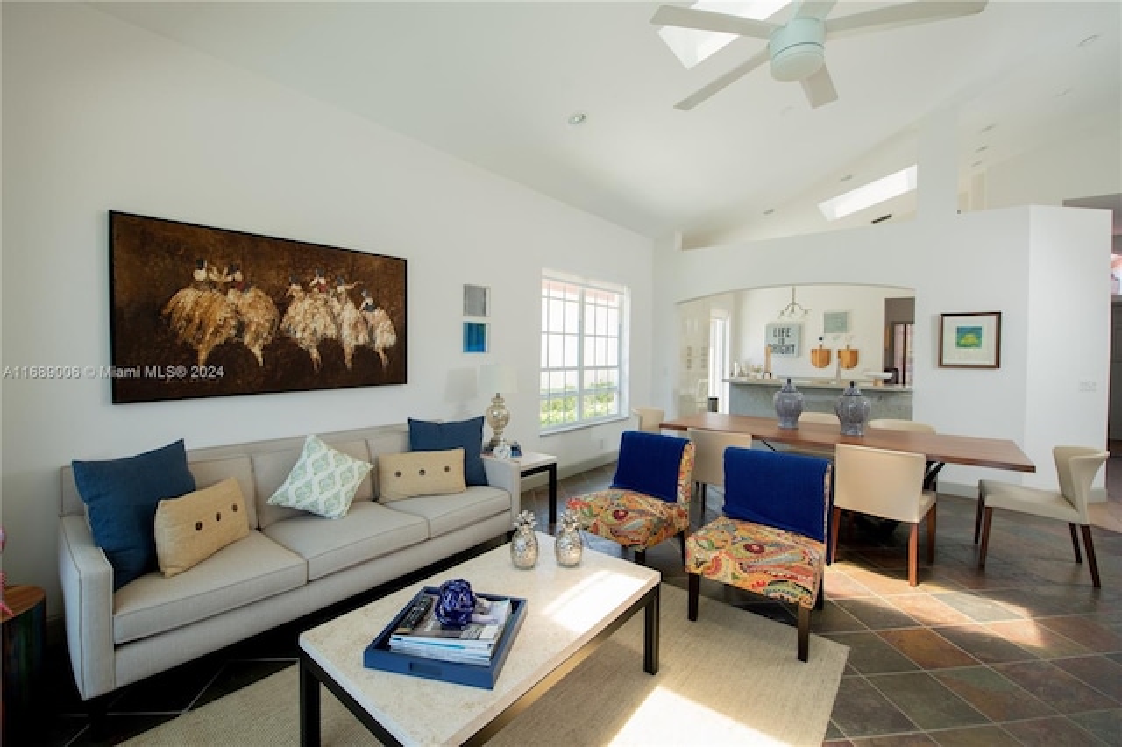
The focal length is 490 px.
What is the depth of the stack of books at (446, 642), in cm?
150.8
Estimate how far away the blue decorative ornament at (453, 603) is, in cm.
160.8
